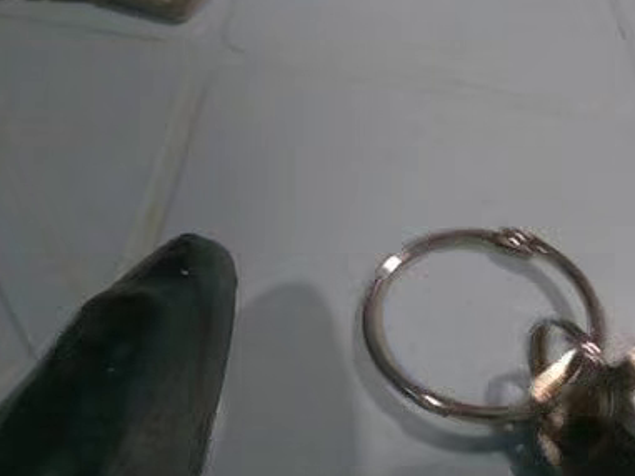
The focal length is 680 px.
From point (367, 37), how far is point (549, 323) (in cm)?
8.9

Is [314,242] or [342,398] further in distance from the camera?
[314,242]

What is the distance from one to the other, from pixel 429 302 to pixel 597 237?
0.124ft

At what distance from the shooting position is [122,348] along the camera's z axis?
2.83 inches

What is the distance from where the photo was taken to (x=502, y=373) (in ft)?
0.370

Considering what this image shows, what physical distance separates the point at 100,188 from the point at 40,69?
0.136 ft

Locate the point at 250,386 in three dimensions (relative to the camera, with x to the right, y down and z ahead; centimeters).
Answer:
(-1.1, 2.4, 11.4)

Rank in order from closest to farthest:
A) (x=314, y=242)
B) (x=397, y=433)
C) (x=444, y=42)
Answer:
(x=397, y=433)
(x=314, y=242)
(x=444, y=42)

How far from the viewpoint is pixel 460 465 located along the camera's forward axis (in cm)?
10.4

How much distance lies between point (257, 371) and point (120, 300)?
4.1cm

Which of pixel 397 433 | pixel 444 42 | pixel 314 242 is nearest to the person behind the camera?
pixel 397 433

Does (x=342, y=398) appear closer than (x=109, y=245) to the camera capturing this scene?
Yes

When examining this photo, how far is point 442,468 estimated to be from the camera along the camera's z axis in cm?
10.4

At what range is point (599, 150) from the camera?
145mm

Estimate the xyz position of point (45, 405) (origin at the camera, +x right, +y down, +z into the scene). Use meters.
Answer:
(-0.024, 0.015, 0.066)

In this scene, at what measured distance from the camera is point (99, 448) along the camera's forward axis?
0.209 feet

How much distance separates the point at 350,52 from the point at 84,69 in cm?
6.2

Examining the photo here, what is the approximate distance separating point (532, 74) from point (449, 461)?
100mm

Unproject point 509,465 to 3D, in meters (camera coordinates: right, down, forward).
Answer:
(0.030, 0.035, 0.104)

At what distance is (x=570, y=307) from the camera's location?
0.120m

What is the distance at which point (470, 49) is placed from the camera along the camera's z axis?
0.550 ft

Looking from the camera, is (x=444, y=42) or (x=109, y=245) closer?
(x=109, y=245)

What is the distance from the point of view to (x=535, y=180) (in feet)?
0.460
